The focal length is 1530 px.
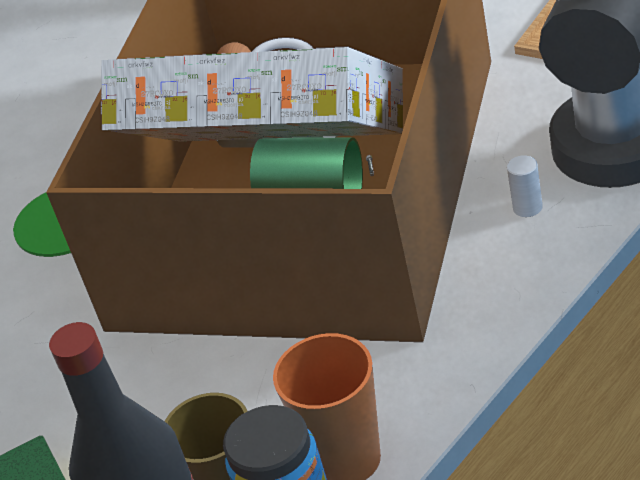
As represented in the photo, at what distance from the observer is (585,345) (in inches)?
82.44

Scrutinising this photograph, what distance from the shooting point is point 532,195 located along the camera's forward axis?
1.39 meters

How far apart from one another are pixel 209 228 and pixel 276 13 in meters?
0.40

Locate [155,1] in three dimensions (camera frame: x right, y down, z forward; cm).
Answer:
(-16.0, -23.2, 148.8)

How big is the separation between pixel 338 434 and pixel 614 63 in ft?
1.36

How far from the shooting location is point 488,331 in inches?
51.39

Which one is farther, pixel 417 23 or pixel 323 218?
pixel 417 23

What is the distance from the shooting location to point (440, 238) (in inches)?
53.89

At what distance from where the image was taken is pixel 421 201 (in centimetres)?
129.7

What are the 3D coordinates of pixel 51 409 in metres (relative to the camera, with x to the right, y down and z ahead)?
(-0.235, 0.148, 1.338)

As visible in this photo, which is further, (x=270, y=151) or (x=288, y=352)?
(x=270, y=151)

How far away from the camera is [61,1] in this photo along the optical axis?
184.7 cm

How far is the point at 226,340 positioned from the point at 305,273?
0.12m

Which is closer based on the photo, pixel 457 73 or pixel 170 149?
pixel 457 73

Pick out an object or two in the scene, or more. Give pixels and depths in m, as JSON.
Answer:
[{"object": "cup", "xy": [327, 382], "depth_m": 1.214}, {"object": "box", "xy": [253, 95], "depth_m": 1.254}]

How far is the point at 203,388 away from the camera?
1321mm

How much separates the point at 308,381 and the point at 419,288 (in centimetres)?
14.6

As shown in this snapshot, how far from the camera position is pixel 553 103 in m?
1.52
